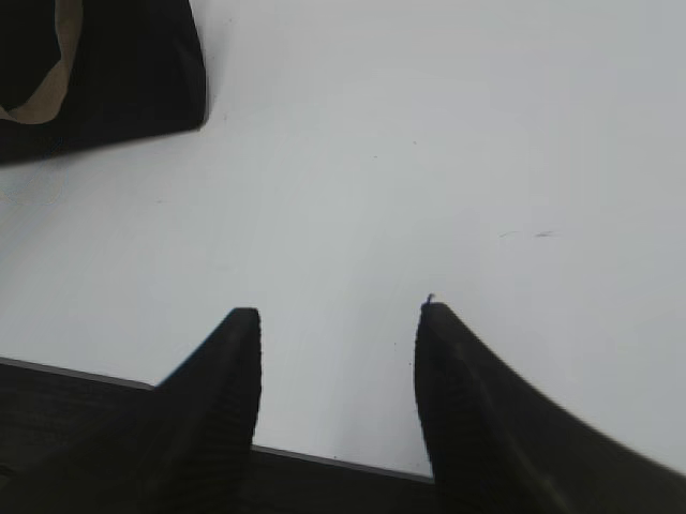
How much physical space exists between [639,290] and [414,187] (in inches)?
6.84

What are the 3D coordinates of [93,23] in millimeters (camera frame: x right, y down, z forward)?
(-174, -149, 368)

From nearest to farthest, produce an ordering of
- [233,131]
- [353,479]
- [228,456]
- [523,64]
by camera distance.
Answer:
1. [228,456]
2. [353,479]
3. [233,131]
4. [523,64]

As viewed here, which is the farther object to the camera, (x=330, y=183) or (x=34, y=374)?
(x=330, y=183)

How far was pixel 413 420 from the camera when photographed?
0.315 meters

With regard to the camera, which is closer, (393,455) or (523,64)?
(393,455)

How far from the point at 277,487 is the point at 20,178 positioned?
12.34 inches

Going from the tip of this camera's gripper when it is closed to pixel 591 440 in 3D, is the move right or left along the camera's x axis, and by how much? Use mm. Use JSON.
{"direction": "right", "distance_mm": 34}

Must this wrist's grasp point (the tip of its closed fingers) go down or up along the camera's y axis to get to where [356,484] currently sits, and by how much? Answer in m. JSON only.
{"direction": "down", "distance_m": 0.113}

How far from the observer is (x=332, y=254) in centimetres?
38.0

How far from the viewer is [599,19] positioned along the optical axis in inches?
21.12

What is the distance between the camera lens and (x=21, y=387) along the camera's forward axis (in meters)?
0.327

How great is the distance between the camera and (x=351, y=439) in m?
0.309

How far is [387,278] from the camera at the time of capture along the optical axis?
369mm

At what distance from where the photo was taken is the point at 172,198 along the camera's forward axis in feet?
1.337

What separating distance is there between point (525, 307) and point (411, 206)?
0.112 meters

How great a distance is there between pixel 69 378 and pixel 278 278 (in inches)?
5.63

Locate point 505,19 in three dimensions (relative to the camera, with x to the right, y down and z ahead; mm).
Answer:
(162, -221, 537)

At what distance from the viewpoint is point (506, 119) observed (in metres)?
0.458

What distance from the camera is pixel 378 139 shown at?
0.444 metres

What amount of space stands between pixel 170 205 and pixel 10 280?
0.389 feet

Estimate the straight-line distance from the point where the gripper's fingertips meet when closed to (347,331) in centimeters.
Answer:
22.8

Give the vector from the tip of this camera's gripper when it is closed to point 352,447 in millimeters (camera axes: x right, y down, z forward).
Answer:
(5, 96, 185)

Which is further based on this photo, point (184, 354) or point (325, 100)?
point (325, 100)

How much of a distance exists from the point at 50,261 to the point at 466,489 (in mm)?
371

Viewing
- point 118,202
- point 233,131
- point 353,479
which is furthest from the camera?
point 233,131

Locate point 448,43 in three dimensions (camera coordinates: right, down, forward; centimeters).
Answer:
(10.1, -18.9, 51.5)
